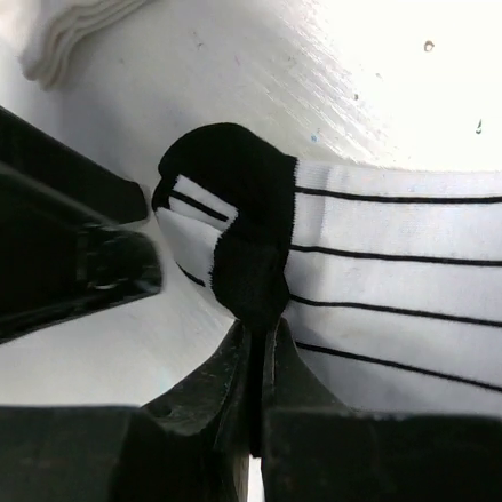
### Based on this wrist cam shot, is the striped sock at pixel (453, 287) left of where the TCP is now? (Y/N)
N.

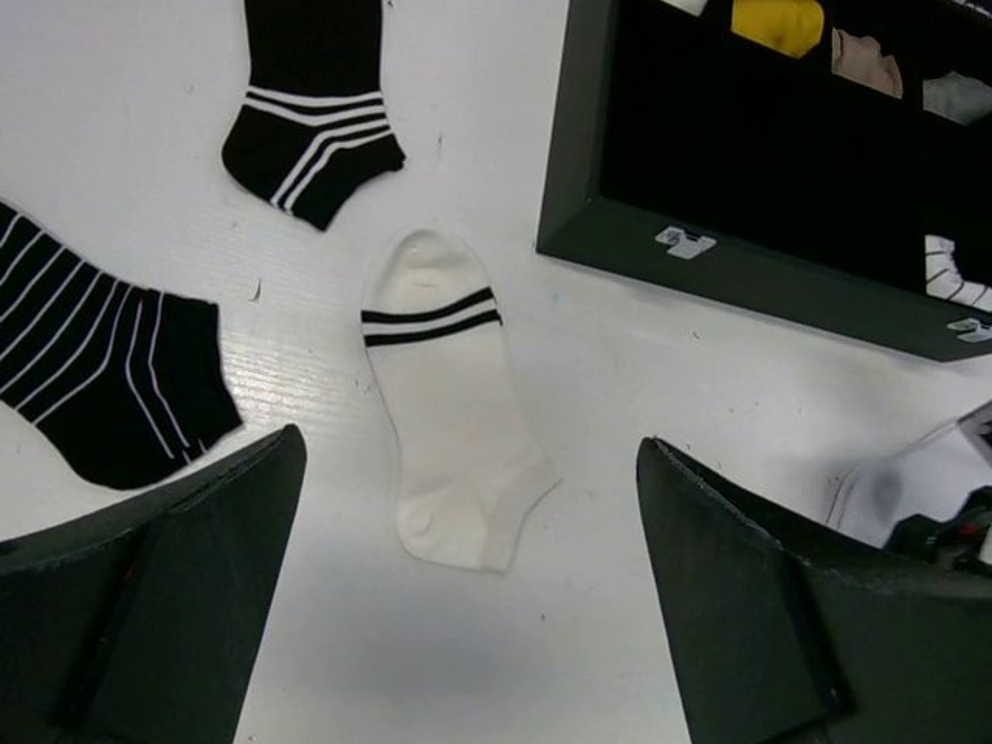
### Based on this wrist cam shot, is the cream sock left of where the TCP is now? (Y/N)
Y.

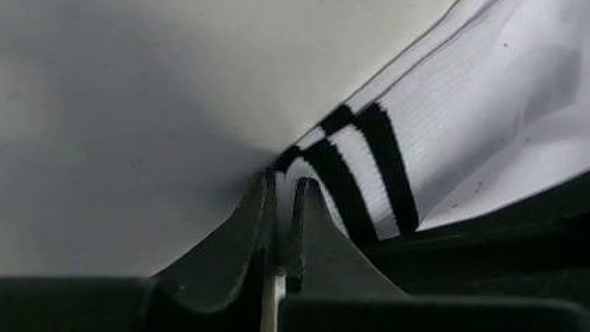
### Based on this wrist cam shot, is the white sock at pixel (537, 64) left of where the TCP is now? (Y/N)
N.

